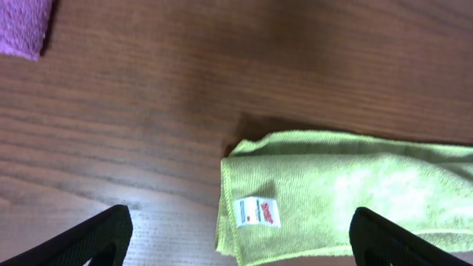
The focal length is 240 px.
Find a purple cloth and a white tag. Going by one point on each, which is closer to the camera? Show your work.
Purple cloth: at (24, 13), depth ≈ 15.7 cm
White tag: at (256, 211), depth ≈ 18.7 cm
Comparison: 15.7 < 18.7
Closer: purple cloth
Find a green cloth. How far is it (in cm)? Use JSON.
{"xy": [327, 173], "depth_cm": 20.1}
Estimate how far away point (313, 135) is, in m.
0.214
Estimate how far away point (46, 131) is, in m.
0.182
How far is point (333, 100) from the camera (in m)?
0.220
